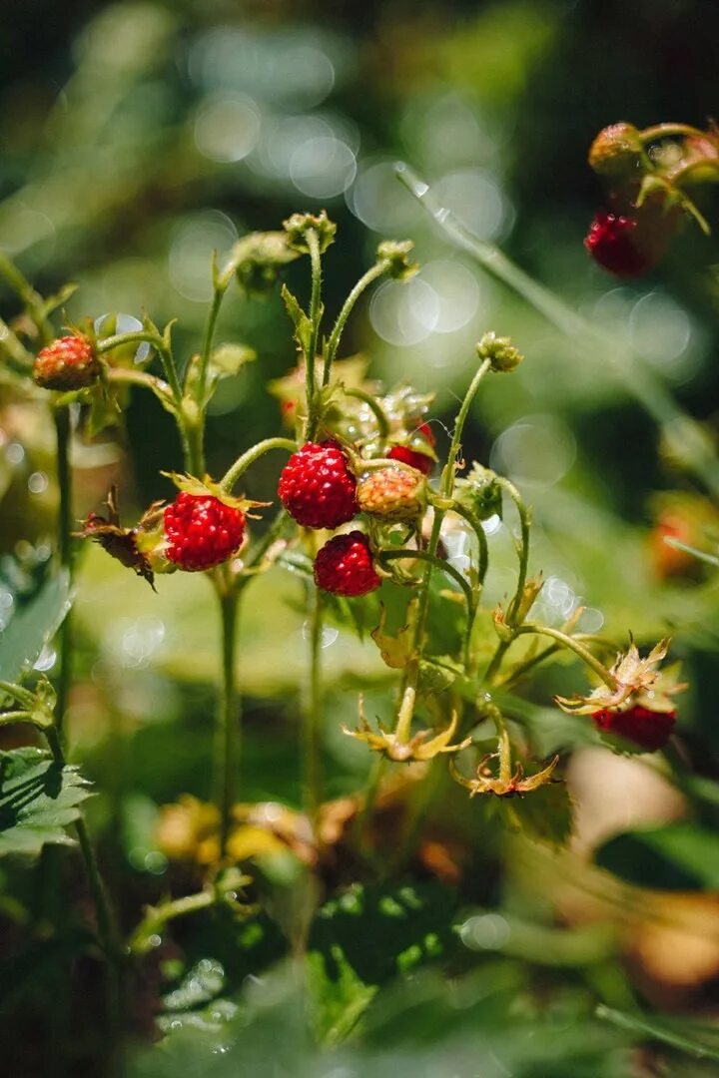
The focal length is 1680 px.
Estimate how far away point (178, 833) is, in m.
0.31
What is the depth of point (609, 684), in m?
0.23
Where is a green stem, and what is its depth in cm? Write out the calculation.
Location: (63, 556)
Endpoints: (59, 735), (63, 407)
Size in the image = sqrt((63 - 59)^2 + (735 - 407)^2) = 328 px
Physical size ≈ 5.2 cm
Distance = focal length * physical size / size in the image = 1680 * 5.2 / 328 = 26.6 cm
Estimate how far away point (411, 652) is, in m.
0.24
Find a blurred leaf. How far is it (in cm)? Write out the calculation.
Location: (383, 929)
Endpoints: (310, 945), (451, 914)
Size in the image = sqrt((451 - 310)^2 + (945 - 914)^2) = 144 px
Physical size ≈ 2.3 cm
Distance = focal length * physical size / size in the image = 1680 * 2.3 / 144 = 26.8 cm
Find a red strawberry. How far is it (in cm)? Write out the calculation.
Location: (318, 486)
Endpoints: (310, 442), (327, 527)
Size in the image = sqrt((327 - 310)^2 + (527 - 442)^2) = 87 px
Physical size ≈ 1.2 cm
Distance = focal length * physical size / size in the image = 1680 * 1.2 / 87 = 23.2 cm
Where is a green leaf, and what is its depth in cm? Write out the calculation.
Location: (541, 813)
Endpoints: (498, 808), (571, 817)
Size in the image = sqrt((571 - 498)^2 + (817 - 808)^2) = 74 px
Physical size ≈ 1.1 cm
Distance = focal length * physical size / size in the image = 1680 * 1.1 / 74 = 25.0 cm
